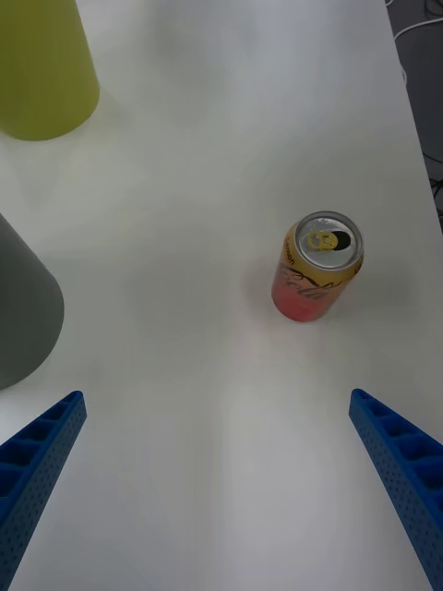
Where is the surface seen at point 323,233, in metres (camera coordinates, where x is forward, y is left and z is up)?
(0.288, -0.082, 0.051)

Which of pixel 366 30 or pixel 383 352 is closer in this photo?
pixel 383 352

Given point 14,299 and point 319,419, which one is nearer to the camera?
point 14,299

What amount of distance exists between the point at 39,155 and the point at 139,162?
139 mm

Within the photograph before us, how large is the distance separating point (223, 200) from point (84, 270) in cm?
18.6

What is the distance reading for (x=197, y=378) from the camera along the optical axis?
0.369 meters

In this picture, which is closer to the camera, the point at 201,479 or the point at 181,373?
the point at 201,479

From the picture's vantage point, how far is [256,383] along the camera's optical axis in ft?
1.196

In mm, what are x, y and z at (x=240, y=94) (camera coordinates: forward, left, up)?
(509, -29, 287)

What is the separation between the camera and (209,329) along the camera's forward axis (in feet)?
1.270

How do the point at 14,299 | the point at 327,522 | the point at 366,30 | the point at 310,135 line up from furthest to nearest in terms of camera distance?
1. the point at 366,30
2. the point at 310,135
3. the point at 327,522
4. the point at 14,299

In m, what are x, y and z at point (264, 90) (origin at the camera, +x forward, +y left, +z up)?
(0.512, -0.063, 0.295)

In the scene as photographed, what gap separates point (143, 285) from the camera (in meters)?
0.409

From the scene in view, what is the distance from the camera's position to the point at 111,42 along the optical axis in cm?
55.7

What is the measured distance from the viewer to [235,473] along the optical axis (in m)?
0.335

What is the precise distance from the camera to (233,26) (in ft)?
1.839

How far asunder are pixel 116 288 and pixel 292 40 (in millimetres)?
464

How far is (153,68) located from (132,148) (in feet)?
0.494

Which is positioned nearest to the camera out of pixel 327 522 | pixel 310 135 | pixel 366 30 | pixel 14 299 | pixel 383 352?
pixel 14 299

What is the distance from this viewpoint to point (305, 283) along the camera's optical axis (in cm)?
29.6

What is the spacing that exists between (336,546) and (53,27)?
23.02 inches

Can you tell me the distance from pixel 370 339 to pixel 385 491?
5.60 inches

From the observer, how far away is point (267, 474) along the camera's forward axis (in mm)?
334
